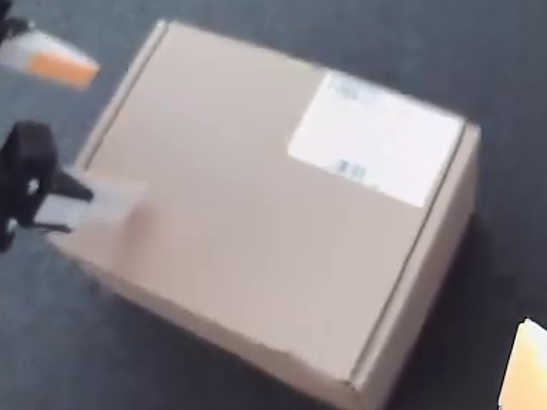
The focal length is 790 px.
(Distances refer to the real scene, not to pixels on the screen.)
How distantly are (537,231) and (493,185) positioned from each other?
3.7 cm

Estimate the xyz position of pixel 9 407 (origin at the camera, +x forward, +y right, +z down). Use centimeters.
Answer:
(43.1, -15.5, 12.0)

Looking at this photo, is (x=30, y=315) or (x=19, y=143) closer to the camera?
(x=19, y=143)

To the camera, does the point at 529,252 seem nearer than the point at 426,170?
No

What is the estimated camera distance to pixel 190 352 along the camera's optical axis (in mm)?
423

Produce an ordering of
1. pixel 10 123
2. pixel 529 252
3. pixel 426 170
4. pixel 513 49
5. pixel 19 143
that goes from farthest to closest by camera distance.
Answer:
pixel 10 123
pixel 513 49
pixel 529 252
pixel 426 170
pixel 19 143

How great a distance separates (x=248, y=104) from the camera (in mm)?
370

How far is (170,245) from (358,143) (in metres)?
0.096

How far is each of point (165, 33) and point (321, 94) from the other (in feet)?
0.303

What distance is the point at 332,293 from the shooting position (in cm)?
32.6

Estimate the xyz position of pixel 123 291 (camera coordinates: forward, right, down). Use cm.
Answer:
(41.2, -8.0, 4.6)

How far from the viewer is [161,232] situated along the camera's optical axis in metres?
0.355

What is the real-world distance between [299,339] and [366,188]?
0.072 metres

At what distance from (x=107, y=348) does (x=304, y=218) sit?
160 millimetres

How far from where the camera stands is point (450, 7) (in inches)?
18.74

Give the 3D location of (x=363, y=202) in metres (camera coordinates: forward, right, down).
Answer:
(0.339, 0.039, -0.001)

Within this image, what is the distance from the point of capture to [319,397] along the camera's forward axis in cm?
39.7

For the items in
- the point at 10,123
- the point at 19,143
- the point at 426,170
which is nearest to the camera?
the point at 19,143

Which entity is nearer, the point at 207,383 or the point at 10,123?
the point at 207,383

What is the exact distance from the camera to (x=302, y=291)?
33.0 cm

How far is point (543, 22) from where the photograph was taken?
45.9 centimetres

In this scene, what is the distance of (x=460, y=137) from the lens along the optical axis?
1.123 ft

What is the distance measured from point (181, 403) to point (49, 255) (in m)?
0.129
